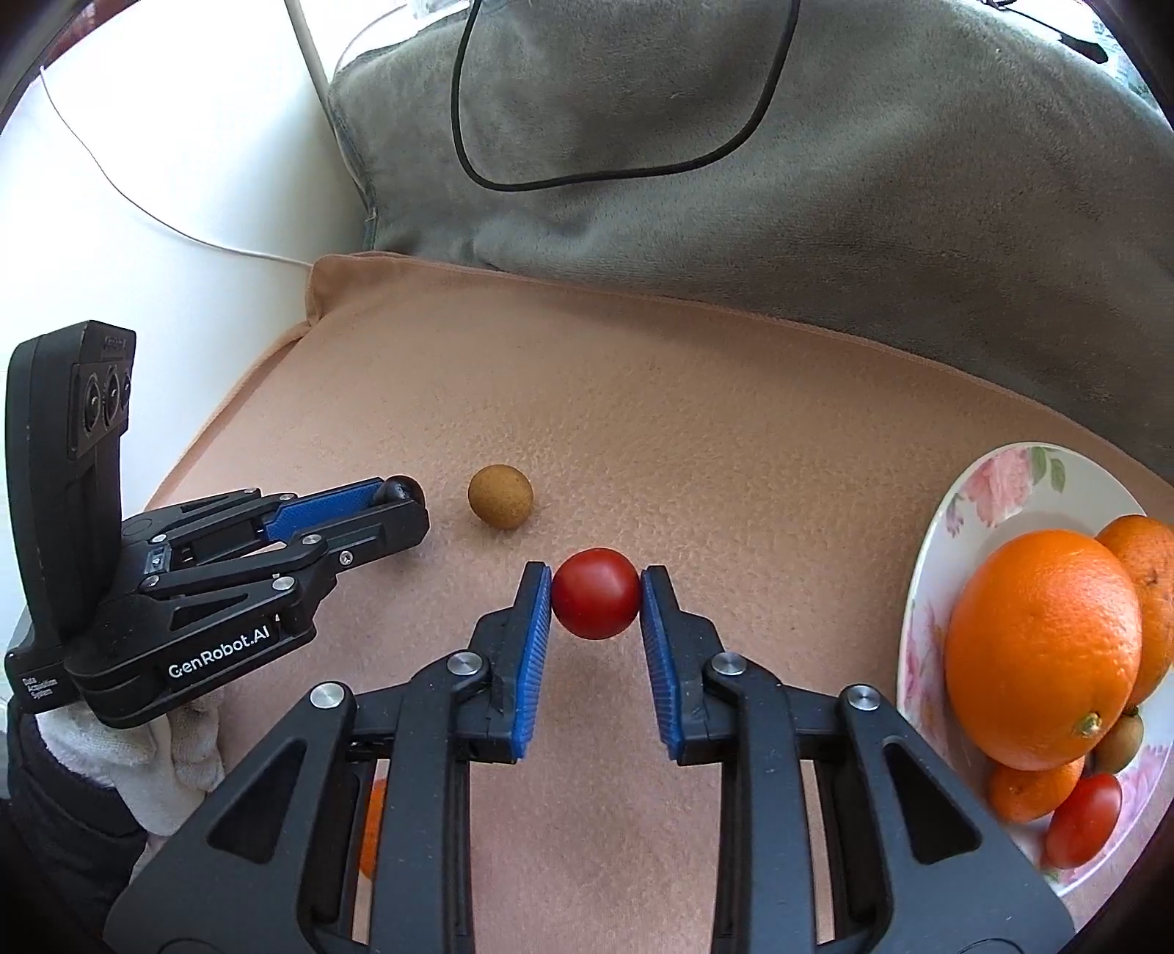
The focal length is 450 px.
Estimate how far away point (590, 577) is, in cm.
11.4
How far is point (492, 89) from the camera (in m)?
0.169
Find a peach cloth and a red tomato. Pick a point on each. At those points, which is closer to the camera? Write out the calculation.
Peach cloth: at (780, 461), depth ≈ 17.3 cm
Red tomato: at (596, 584), depth ≈ 11.3 cm
Comparison: 11.3 < 17.3
Closer to the camera: red tomato
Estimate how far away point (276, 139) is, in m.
0.226
